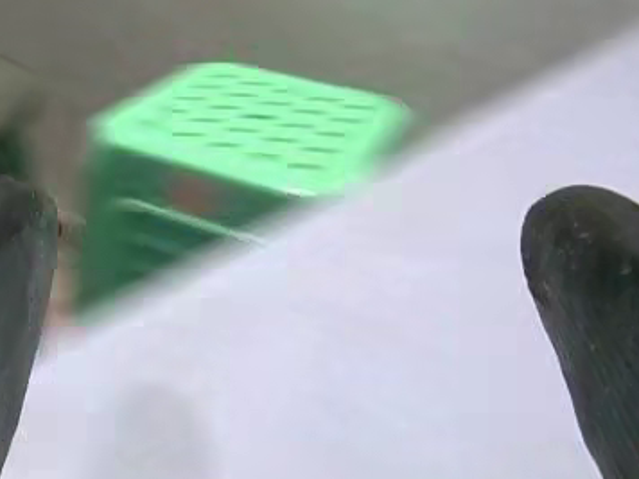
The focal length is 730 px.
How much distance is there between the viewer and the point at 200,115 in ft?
2.371

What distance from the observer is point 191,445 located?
0.165 m

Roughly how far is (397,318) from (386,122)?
0.565m

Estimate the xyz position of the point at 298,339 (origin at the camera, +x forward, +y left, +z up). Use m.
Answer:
(0.204, 0.006, -0.028)

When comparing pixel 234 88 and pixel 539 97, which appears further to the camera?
pixel 234 88

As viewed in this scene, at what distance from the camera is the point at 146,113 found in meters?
0.715

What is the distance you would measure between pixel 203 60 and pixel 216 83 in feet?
0.720

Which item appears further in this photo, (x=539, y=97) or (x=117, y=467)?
(x=539, y=97)

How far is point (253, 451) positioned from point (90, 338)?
0.055 meters

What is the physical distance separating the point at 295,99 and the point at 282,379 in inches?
24.13

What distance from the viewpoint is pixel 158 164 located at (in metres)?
0.644

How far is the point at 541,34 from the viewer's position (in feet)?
2.640

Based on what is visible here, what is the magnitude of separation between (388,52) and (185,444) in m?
0.739

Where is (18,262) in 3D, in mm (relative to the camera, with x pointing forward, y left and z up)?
(81, 35, -3)

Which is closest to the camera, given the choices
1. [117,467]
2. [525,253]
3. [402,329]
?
[525,253]

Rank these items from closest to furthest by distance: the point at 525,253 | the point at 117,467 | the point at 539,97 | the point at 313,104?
1. the point at 525,253
2. the point at 117,467
3. the point at 539,97
4. the point at 313,104

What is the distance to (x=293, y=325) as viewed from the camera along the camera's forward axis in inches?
8.26

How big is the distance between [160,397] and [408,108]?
0.725 metres

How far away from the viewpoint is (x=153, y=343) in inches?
7.58

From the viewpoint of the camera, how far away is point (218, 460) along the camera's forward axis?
0.164 meters

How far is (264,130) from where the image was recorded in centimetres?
71.2

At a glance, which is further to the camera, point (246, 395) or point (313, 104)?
point (313, 104)

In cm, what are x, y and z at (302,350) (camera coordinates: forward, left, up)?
(20.0, 0.5, -3.0)
